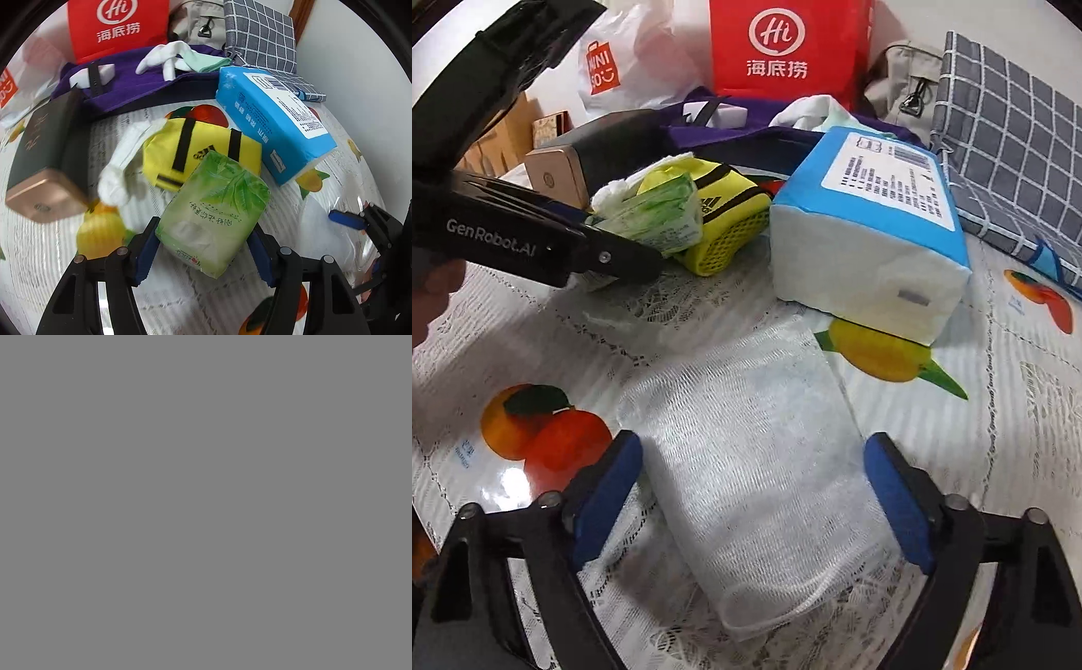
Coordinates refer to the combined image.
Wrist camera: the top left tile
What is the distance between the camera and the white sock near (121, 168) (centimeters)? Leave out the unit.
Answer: 12.3
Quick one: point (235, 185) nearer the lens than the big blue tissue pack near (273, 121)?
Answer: yes
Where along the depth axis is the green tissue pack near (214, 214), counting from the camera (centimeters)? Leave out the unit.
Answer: 9.7
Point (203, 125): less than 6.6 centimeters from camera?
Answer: no
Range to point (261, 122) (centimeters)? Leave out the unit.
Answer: 14.8
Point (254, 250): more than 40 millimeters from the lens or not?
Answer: yes
